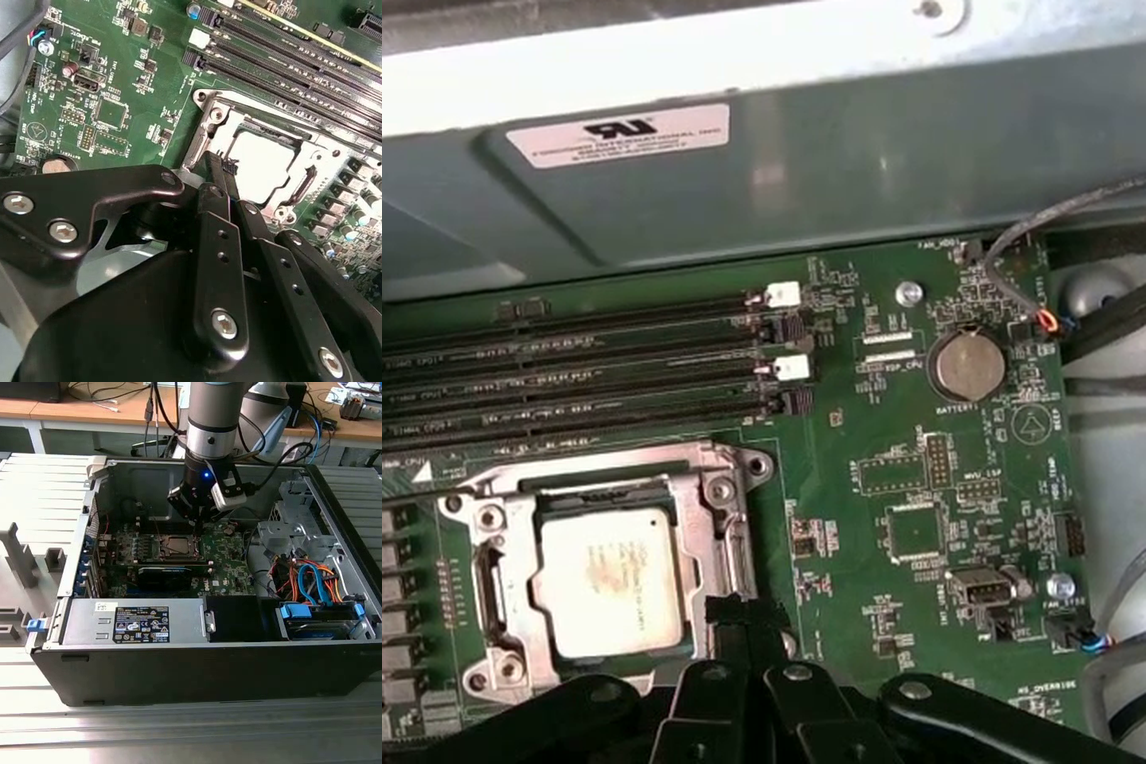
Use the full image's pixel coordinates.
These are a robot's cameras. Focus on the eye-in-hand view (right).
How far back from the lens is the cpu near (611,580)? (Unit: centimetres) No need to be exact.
20 centimetres
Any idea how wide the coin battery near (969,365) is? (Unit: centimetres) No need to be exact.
2 centimetres
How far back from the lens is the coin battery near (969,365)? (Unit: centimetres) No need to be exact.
20 centimetres
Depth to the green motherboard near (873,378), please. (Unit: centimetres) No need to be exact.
20 centimetres
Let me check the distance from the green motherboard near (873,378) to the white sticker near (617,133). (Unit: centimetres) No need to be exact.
13 centimetres
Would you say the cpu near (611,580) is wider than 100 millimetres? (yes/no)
no
